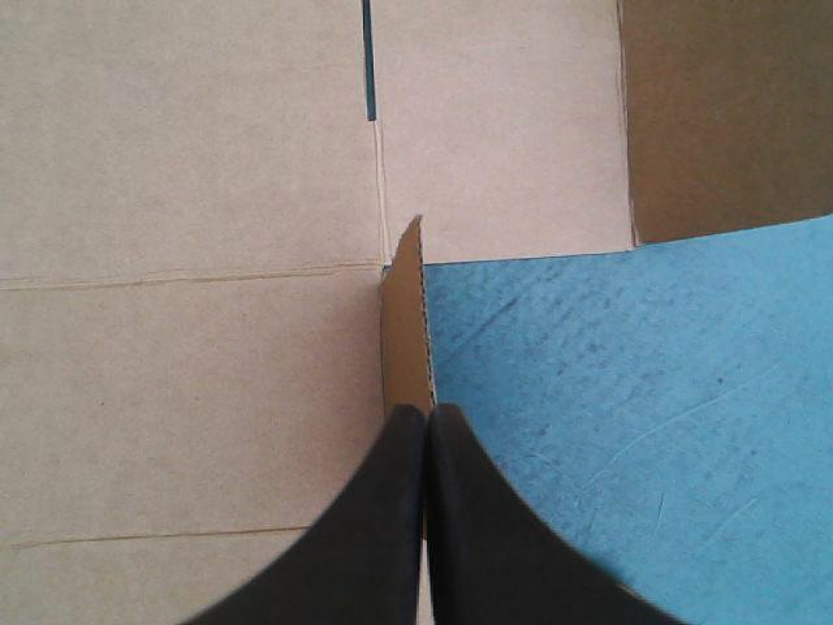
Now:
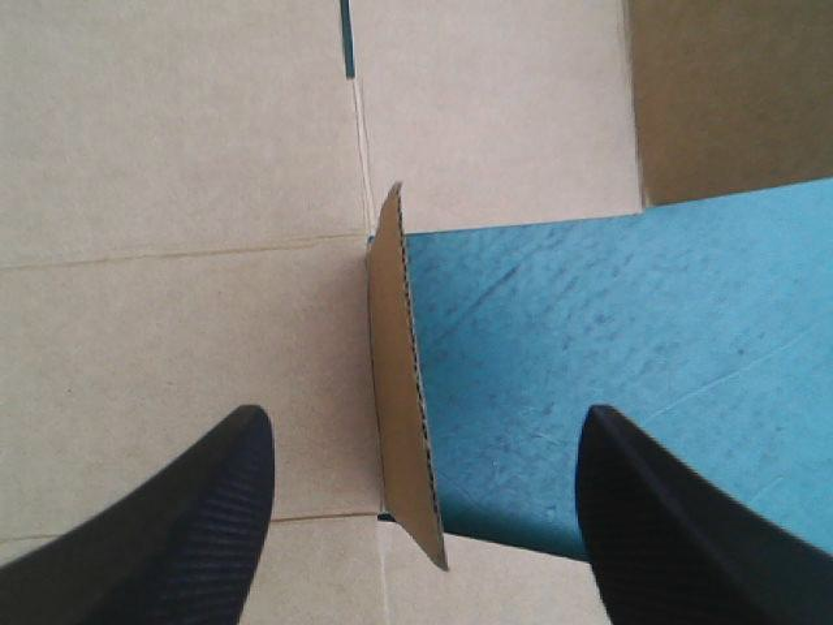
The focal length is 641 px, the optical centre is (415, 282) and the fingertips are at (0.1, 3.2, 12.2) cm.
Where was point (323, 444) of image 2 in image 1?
[336, 458]
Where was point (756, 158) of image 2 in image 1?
[735, 201]
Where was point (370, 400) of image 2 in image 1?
[379, 418]
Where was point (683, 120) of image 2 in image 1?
[672, 166]
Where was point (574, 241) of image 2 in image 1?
[570, 275]
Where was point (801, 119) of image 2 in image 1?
[775, 166]
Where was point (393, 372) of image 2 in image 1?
[405, 385]
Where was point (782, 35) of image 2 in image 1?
[762, 91]
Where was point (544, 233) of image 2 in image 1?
[543, 267]
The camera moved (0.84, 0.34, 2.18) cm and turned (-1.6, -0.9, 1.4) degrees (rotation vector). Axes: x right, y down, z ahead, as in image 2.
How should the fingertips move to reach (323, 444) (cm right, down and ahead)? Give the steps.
Same point in image 1: (336, 458)
Lens distortion: small
Without the rotation = (336, 458) rotated by (1.6, 0.9, -1.4) degrees = (351, 440)
Parallax in x = 351 - 323 = 28 px
Pixels from centre = 351 - 415 = -64 px
Depth = (focal length · move right - pixels from centre · move ahead) / parallax = (641 · 0.84 - (-64) · 2.18) / 28 = (538.44 - (-139.52)) / 28 = 677.96 / 28 = 24.2 cm
Right of the camera = (x - centre x) · depth / focal length = (323 - 415) · 24.2 / 641 = -3.5 cm
Down from the camera = (y - centre y) · depth / focal length = (444 - 282) · 24.2 / 641 = 6.1 cm
Offset = (right, down, depth) - fingertips = (-3.5, 6.1, 24.2) - (0.1, 3.2, 12.2) = (-3.6, 2.9, 12.0) cm
Would closing now pinch that exact spot? no
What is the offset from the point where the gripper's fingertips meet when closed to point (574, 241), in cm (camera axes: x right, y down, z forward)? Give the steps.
Same point in image 1: (570, 275)
Lens distortion: small
Without the rotation = (570, 275) rotated by (1.6, 0.9, -1.4) degrees = (580, 253)
Parallax in y = 253 - 241 = 12 px
Pixels from centre = 253 - 282 = -29 px
Depth = (focal length · move down - pixels from centre · move ahead) / parallax = (641 · 0.34 - (-29) · 2.18) / 12 = (217.94 - (-63.22)) / 12 = 281.16 / 12 = 23.4 cm
Right of the camera = (x - centre x) · depth / focal length = (574 - 415) · 23.4 / 641 = 5.8 cm
Down from the camera = (y - centre y) · depth / focal length = (241 - 282) · 23.4 / 641 = -1.5 cm
Offset = (right, down, depth) - fingertips = (5.8, -1.5, 23.4) - (0.1, 3.2, 12.2) = (5.7, -4.7, 11.2) cm
Would closing now pinch that exact spot? no
